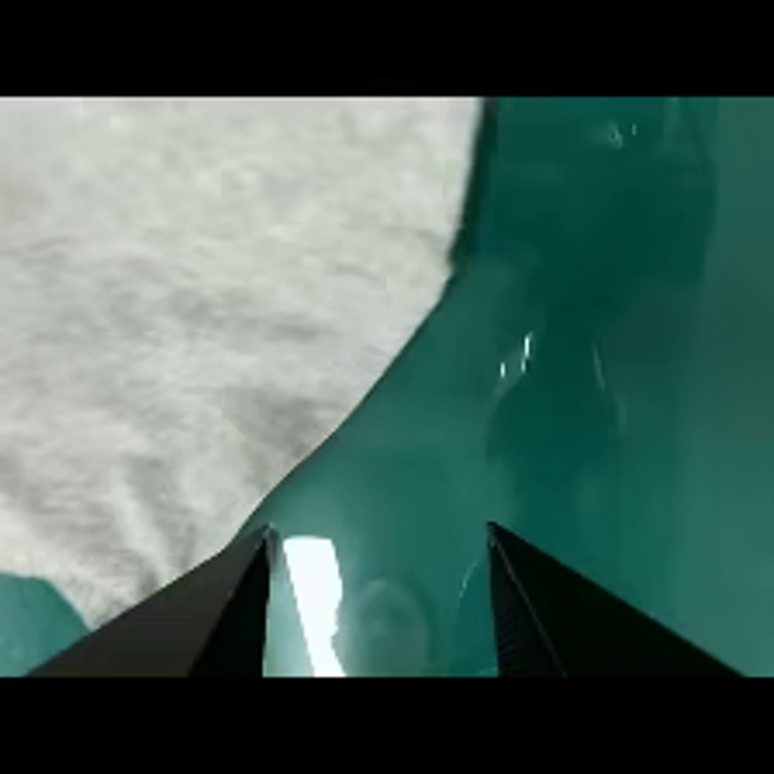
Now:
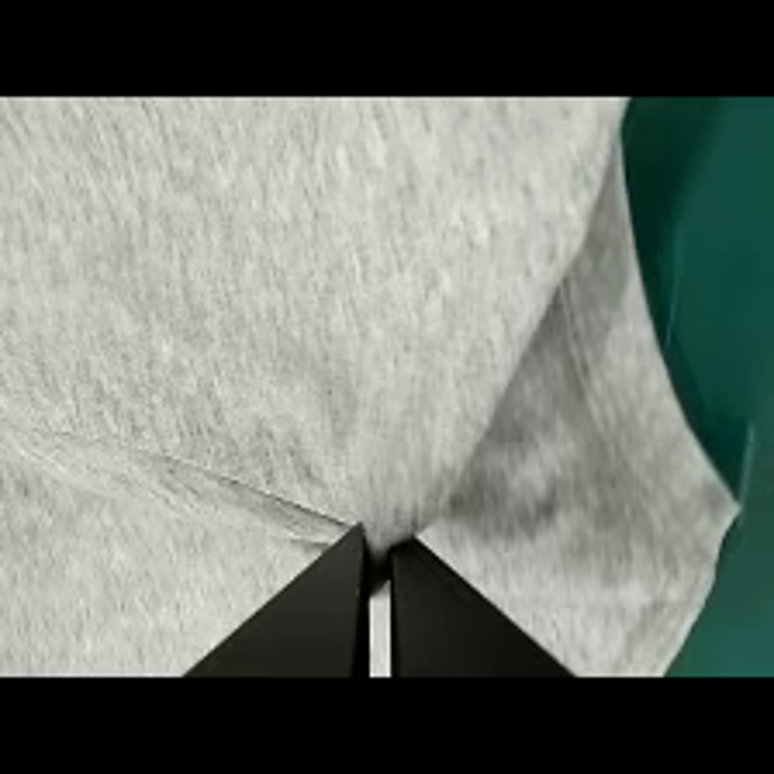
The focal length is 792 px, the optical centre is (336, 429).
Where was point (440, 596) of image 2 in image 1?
on the gripper
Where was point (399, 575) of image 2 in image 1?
on the gripper
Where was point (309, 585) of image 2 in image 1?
on the gripper
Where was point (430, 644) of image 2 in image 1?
on the gripper
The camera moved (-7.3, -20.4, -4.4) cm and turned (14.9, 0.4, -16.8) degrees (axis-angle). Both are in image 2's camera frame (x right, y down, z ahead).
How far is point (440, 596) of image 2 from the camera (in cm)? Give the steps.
In image 1: it moves with the camera, so can't triangulate
Estimated depth: about 12.8 cm
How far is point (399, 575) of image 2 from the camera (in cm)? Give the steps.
In image 1: it moves with the camera, so can't triangulate
Estimated depth: about 14.0 cm
